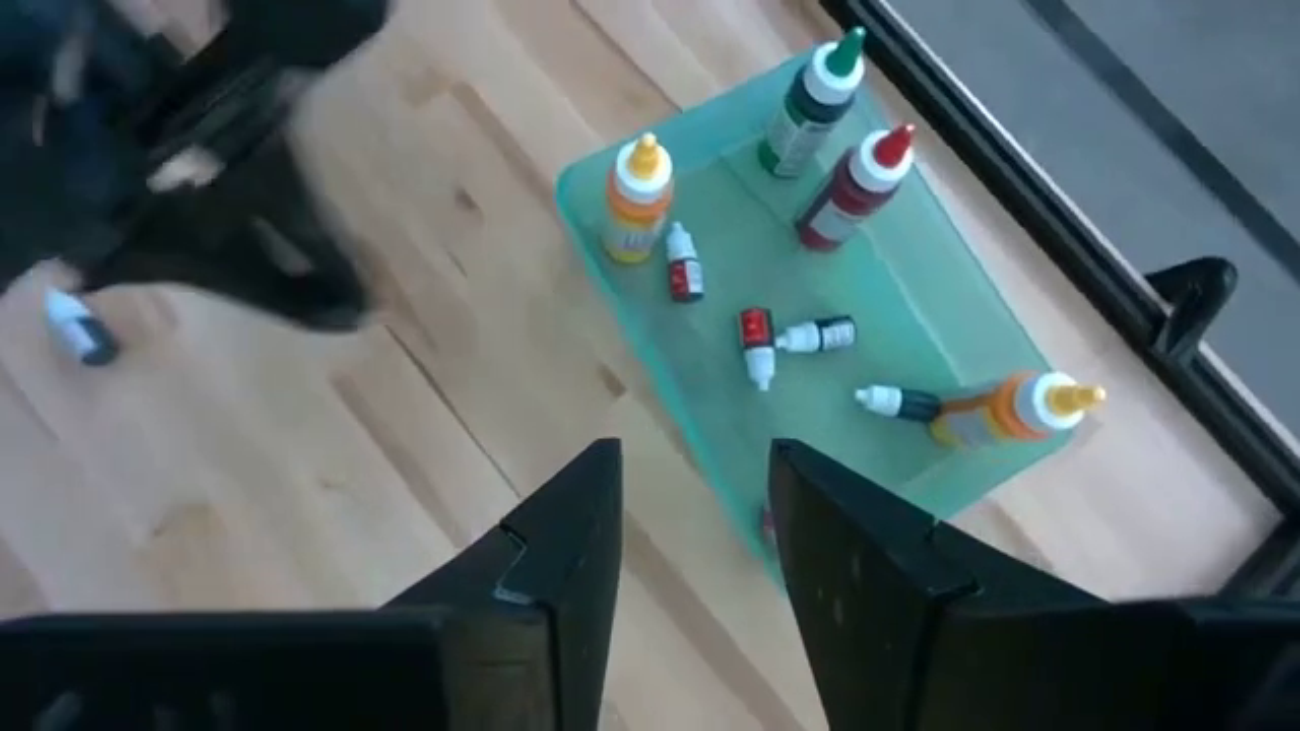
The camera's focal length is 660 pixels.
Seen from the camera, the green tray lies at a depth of 41.6 cm.
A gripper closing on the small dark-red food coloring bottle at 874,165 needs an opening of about 3.1 cm.
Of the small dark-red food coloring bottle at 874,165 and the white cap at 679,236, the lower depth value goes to the small dark-red food coloring bottle.
